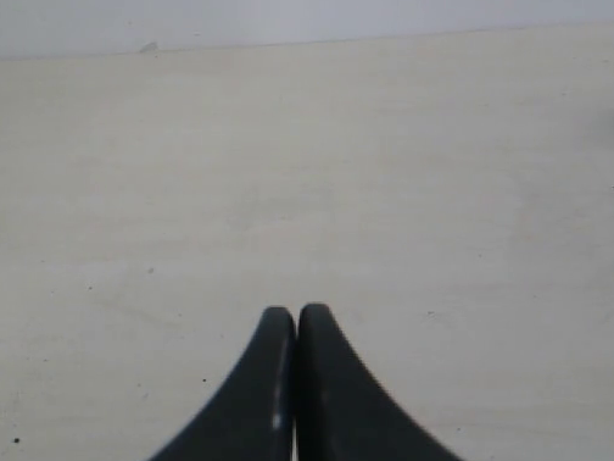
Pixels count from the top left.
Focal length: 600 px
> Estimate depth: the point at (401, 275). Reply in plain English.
The range from the camera to the point at (401, 275) is 0.383 meters.
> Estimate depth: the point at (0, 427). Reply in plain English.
The range from the camera to the point at (0, 427) is 0.322 meters.
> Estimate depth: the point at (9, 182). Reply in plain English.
The range from the camera to the point at (9, 182) is 0.500 meters.
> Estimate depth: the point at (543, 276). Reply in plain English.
The range from the camera to the point at (543, 276) is 0.375 meters.
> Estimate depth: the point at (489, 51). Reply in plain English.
The range from the camera to the point at (489, 51) is 0.629 meters.
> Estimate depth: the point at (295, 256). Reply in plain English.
The range from the camera to the point at (295, 256) is 0.403 meters.
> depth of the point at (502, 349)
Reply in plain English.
The distance from the camera to the point at (502, 349) is 0.334 meters.
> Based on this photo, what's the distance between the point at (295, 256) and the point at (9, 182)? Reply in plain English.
A string stretched from the point at (295, 256) to the point at (9, 182) would measure 0.266 meters.
